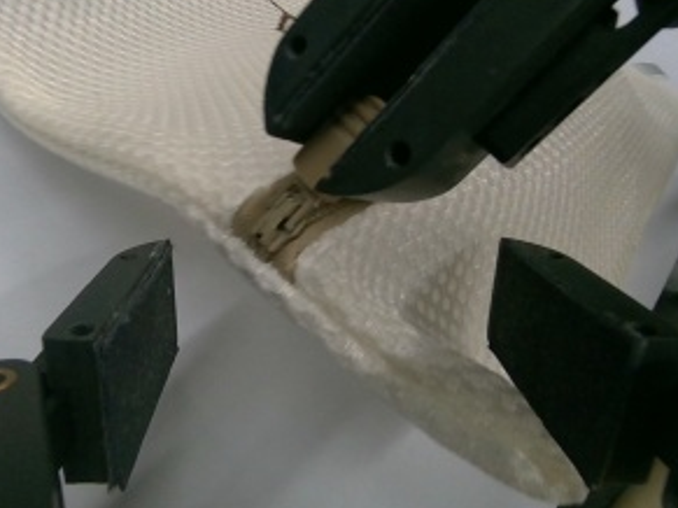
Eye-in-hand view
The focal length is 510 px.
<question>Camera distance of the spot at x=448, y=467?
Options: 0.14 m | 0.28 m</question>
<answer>0.14 m</answer>
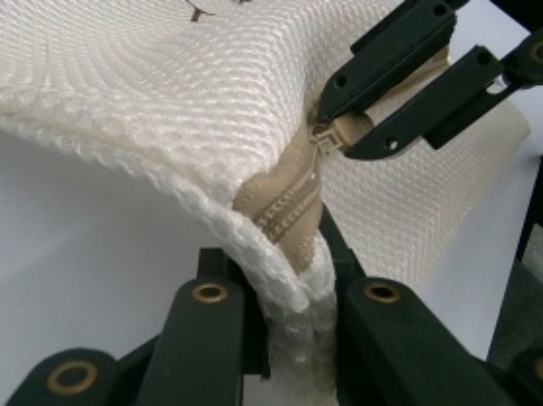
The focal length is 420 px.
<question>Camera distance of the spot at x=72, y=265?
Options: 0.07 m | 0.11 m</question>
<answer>0.11 m</answer>
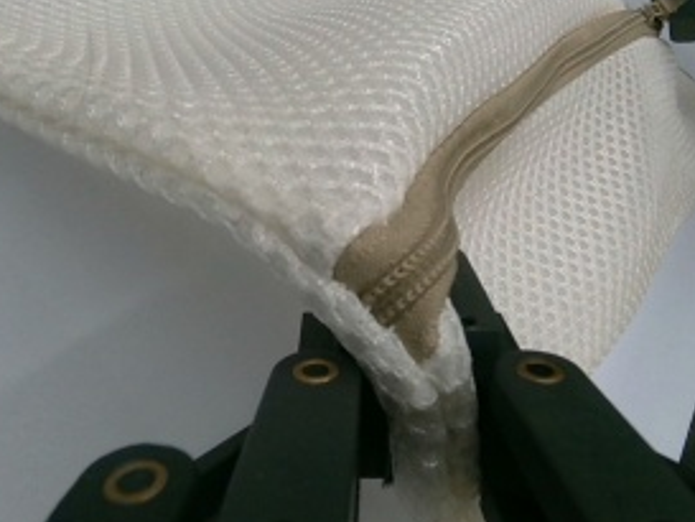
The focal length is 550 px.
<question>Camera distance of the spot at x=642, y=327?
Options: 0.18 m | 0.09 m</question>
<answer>0.18 m</answer>
